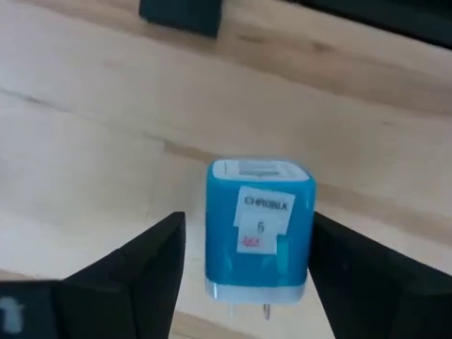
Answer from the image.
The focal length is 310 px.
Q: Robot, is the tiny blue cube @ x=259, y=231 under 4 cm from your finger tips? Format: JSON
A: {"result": true}
